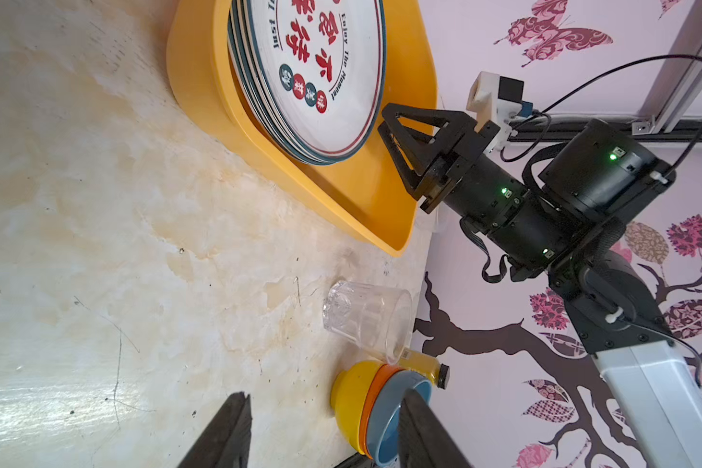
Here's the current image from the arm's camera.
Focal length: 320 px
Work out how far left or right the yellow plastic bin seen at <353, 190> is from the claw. 4.9 centimeters right
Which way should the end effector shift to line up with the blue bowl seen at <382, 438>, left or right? right
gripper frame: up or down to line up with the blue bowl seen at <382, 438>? down
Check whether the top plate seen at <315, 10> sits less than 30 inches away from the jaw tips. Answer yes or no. yes
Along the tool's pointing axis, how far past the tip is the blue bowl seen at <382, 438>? 17.9 centimeters
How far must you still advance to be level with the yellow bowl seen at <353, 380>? 23.3 centimeters
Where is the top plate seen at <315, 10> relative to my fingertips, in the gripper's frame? 0.1 centimeters left, 11.9 centimeters up and 25.8 centimeters forward
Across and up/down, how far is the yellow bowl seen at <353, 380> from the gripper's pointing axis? 4.7 centimeters right and 27.1 centimeters down
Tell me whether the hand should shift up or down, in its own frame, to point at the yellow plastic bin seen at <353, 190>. down
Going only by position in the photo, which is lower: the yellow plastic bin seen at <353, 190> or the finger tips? the finger tips
